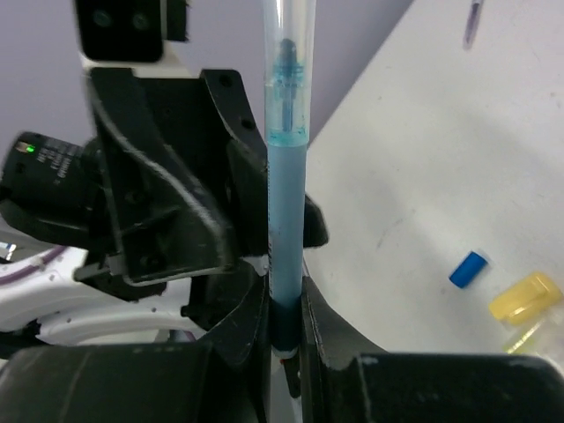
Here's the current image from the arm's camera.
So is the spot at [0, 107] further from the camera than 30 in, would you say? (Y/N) N
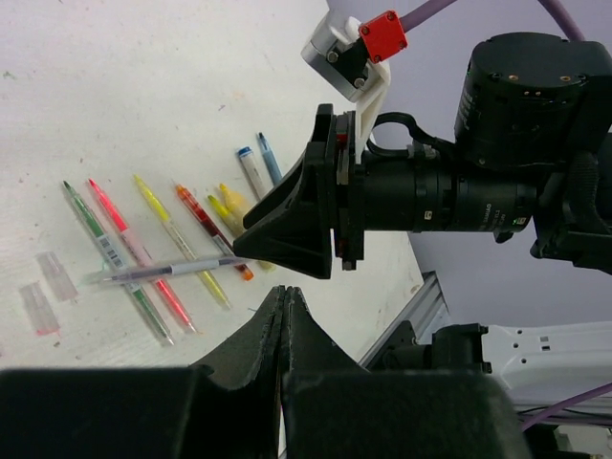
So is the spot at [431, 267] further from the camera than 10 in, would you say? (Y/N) Y
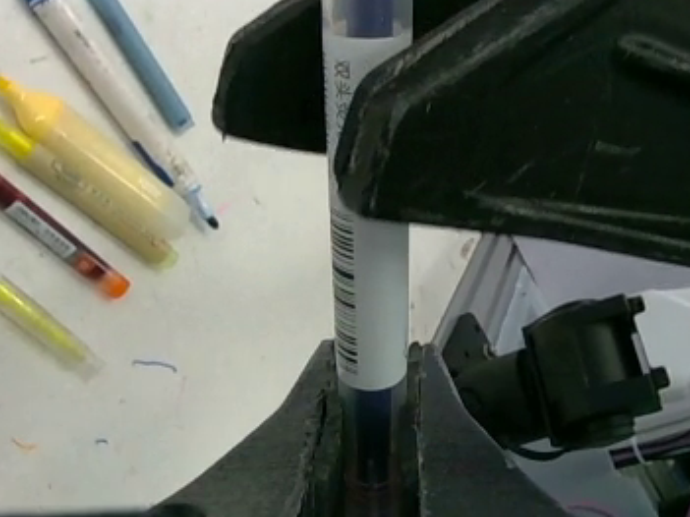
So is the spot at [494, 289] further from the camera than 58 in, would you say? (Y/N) N
